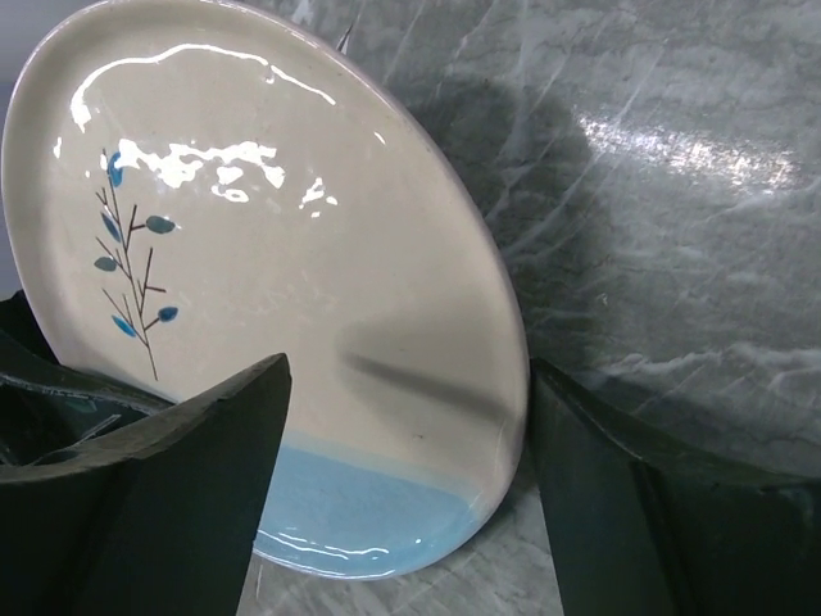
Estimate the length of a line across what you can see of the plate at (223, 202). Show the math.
True span ≈ 18.9 cm
Opposite edges: (38, 48), (502, 496)
Apparent span = √((502 − 38)² + (496 − 48)²) = 645 px
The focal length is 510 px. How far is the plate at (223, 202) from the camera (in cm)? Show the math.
Depth = focal length × true span / apparent span = 510 × 18.9 / 645 = 14.9 cm
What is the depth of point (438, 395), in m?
0.15
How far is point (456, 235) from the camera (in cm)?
12.8
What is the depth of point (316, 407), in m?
0.18
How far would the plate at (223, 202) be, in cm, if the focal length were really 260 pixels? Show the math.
Depth = focal length × true span / apparent span = 260 × 18.9 / 645 = 7.6 cm
